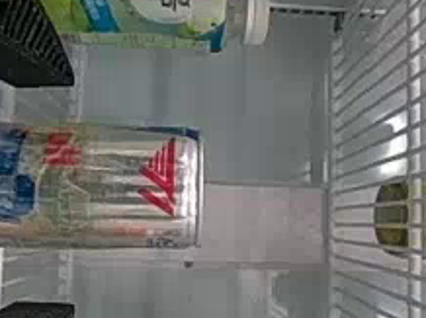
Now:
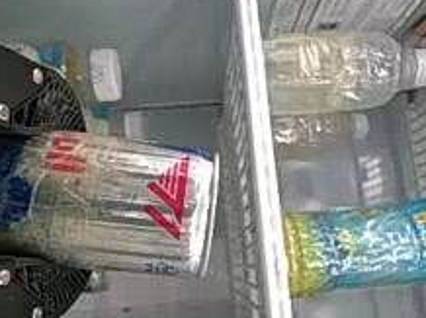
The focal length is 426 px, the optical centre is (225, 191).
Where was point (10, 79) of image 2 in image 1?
moved
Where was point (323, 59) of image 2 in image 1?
out of view
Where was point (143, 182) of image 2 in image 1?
moved
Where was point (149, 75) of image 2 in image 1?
out of view
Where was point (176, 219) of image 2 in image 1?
moved
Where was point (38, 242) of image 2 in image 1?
moved
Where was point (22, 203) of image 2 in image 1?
moved
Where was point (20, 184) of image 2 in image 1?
moved
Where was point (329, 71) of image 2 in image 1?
out of view
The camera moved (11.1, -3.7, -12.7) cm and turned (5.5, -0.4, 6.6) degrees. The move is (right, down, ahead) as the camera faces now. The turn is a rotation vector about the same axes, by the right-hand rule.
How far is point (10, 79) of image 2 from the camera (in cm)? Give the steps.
Match in image 1: it moved, so can't triangulate
Depth by eye ≈ 13.5 cm
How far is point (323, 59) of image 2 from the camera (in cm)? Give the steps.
Match in image 1: out of view, so can't triangulate
Depth by eye ≈ 31.4 cm
